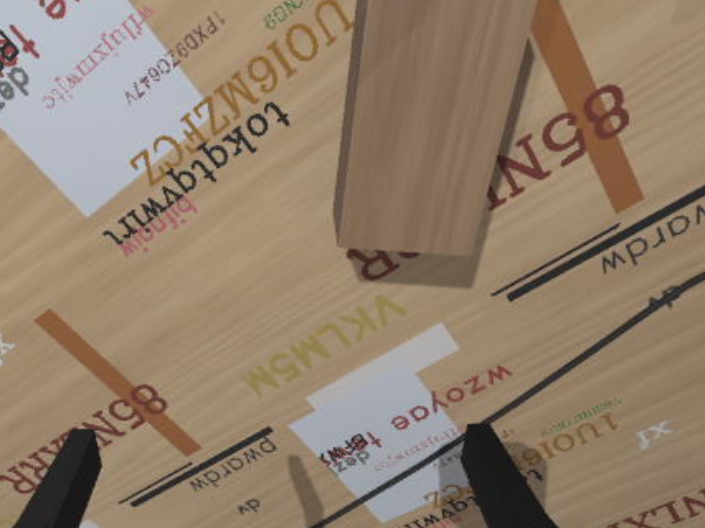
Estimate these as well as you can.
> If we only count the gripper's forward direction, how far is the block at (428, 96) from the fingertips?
10.0 cm
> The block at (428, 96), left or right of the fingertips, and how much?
right 4.9 cm
